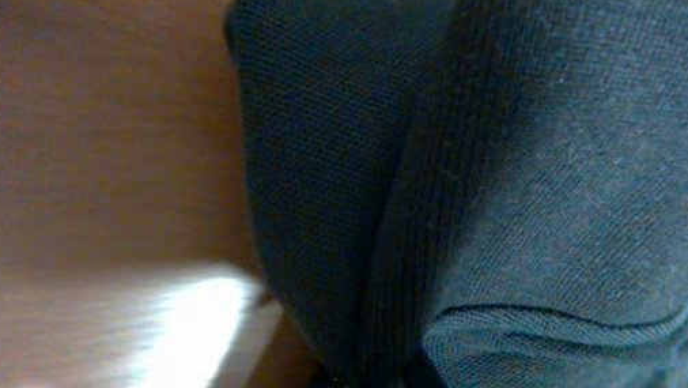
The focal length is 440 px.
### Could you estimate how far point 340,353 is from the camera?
Depth: 7.9 centimeters.

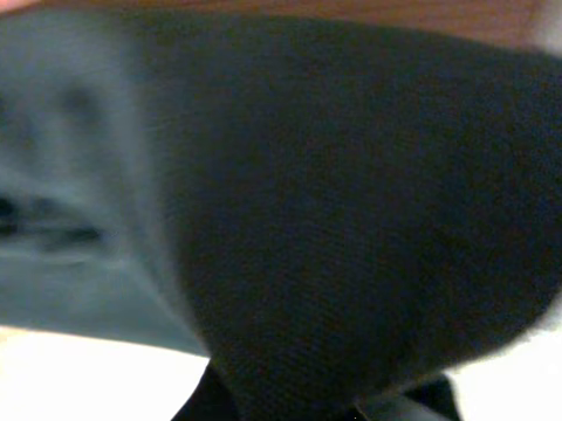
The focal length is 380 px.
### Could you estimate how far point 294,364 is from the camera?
Depth: 7.0 centimeters.

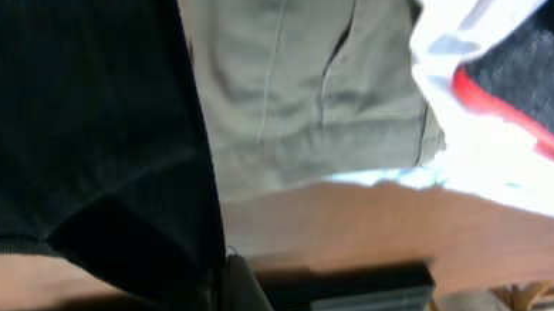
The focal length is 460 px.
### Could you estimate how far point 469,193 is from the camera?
Depth: 34.4 centimeters.

